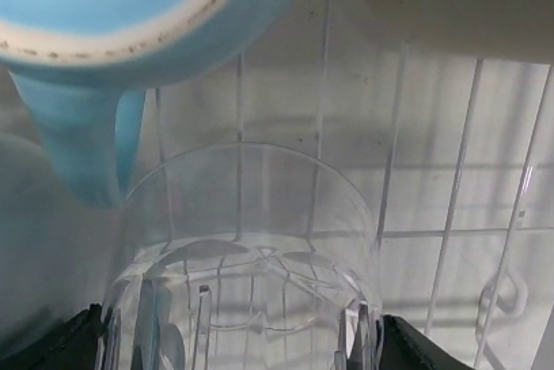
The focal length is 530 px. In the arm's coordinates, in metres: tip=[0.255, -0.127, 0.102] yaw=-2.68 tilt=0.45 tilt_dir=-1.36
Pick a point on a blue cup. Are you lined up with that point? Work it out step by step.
Blue cup: at (97, 17)
Where the gripper would land: (247, 325)
Gap right in the picture ≈ -0.021 m
Gap up in the picture ≈ 0.080 m
Picture right, in the arm's axes = (cos(yaw), sin(yaw)) = (cos(-2.68), sin(-2.68)) = (-0.895, -0.445)
Picture up, in the arm's axes = (-sin(yaw), cos(yaw)) = (0.445, -0.895)
Move = gap right * picture right + gap up * picture up = -0.021 * (-0.895, -0.445) + 0.080 * (0.445, -0.895) = (0.054, -0.062) m
Goal = tip + move = (0.255, -0.127) + (0.054, -0.062) = (0.309, -0.189) m
Length of the move = sqrt(0.054^2 + (-0.062)^2) = 0.082 m
Lined up (within 0.02 m)? 0.082 >= 0.02, so no
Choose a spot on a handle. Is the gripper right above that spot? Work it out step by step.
Handle: at (87, 125)
Where the gripper would land: (247, 325)
Gap right in the picture ≈ -0.029 m
Gap up in the picture ≈ 0.063 m
Picture right, in the arm's axes = (cos(yaw), sin(yaw)) = (cos(-2.68), sin(-2.68)) = (-0.895, -0.445)
Picture up, in the arm's axes = (-sin(yaw), cos(yaw)) = (0.445, -0.895)
Move = gap right * picture right + gap up * picture up = -0.029 * (-0.895, -0.445) + 0.063 * (0.445, -0.895) = (0.054, -0.043) m
Goal = tip + move = (0.255, -0.127) + (0.054, -0.043) = (0.309, -0.170) m
Length of the move = sqrt(0.054^2 + (-0.043)^2) = 0.069 m
Lined up (within 0.02 m)? 0.069 >= 0.02, so no
